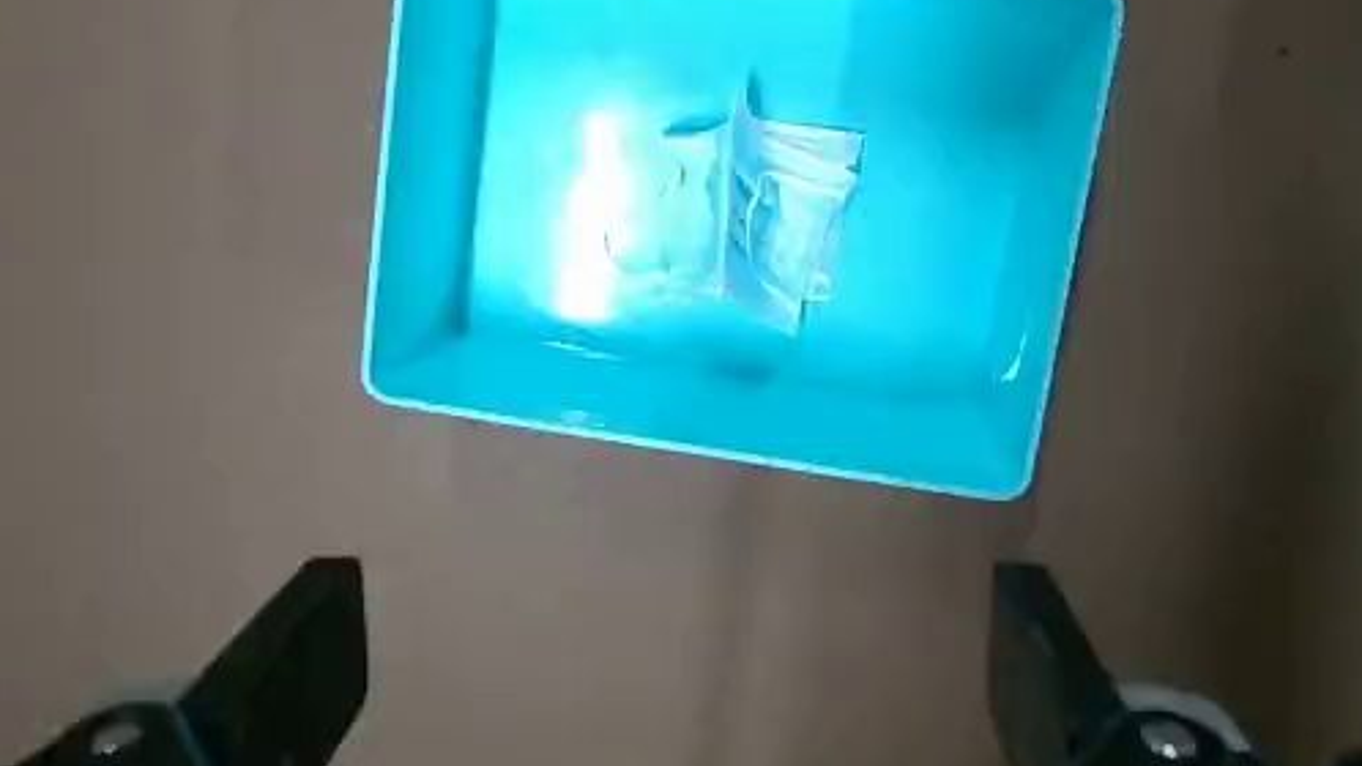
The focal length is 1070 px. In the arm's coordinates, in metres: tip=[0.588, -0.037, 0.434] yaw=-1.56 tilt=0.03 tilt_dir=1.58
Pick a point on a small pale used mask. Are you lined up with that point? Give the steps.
Small pale used mask: at (748, 206)
Where the gripper would land: (765, 227)
Offset right in the picture ≈ -0.010 m
Offset up in the picture ≈ 0.012 m
Picture right, in the arm's axes = (cos(yaw), sin(yaw)) = (cos(-1.56), sin(-1.56)) = (0.011, -1.000)
Picture up, in the arm's axes = (-sin(yaw), cos(yaw)) = (1.000, 0.011)
Move = offset right * picture right + offset up * picture up = -0.010 * (0.011, -1.000) + 0.012 * (1.000, 0.011) = (0.012, 0.010) m
Goal = tip + move = (0.588, -0.037) + (0.012, 0.010) = (0.600, -0.027) m
Length of the move = sqrt(0.012^2 + 0.010^2) = 0.016 m
Lined up (within 0.02 m)? 0.016 < 0.02, so yes
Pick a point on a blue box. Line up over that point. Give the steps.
Blue box: at (712, 425)
Where the gripper would land: (765, 227)
Offset right in the picture ≈ -0.025 m
Offset up in the picture ≈ -0.091 m
Picture right, in the arm's axes = (cos(yaw), sin(yaw)) = (cos(-1.56), sin(-1.56)) = (0.011, -1.000)
Picture up, in the arm's axes = (-sin(yaw), cos(yaw)) = (1.000, 0.011)
Move = offset right * picture right + offset up * picture up = -0.025 * (0.011, -1.000) + (-0.091) * (1.000, 0.011) = (-0.091, 0.024) m
Goal = tip + move = (0.588, -0.037) + (-0.091, 0.024) = (0.497, -0.013) m
Length of the move = sqrt((-0.091)^2 + 0.024^2) = 0.094 m
Lined up already (within 0.02 m)? 0.094 >= 0.02, so no
